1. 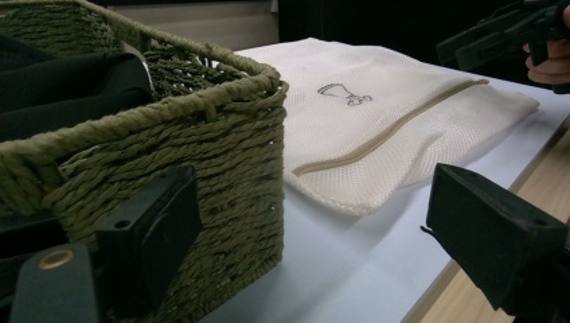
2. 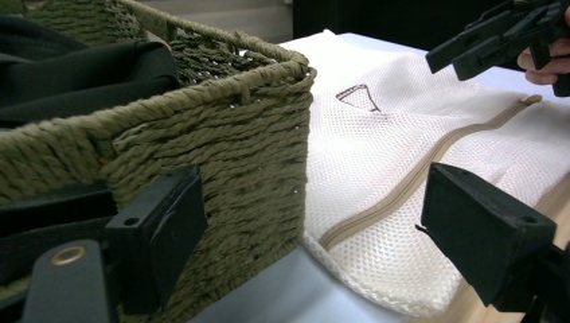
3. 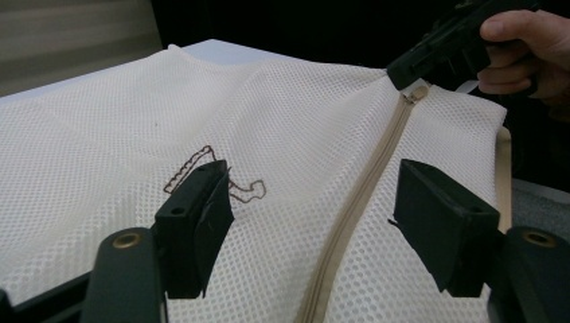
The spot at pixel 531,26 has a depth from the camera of 226mm.
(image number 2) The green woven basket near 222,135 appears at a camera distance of 112mm.
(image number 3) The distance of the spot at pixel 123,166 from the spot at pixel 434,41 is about 296mm.
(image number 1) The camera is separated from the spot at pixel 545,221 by 62mm.
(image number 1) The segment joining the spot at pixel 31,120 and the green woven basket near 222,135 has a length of 88mm.
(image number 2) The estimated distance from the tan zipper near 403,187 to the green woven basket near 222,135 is 176mm.
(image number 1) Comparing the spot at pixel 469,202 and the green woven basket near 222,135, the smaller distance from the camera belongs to the spot at pixel 469,202.
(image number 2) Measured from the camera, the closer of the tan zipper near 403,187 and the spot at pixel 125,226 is the spot at pixel 125,226.
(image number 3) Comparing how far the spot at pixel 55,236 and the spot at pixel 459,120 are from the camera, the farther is the spot at pixel 459,120.
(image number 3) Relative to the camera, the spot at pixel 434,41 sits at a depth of 255mm.
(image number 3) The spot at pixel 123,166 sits 256mm from the camera.
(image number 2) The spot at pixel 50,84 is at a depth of 155mm.
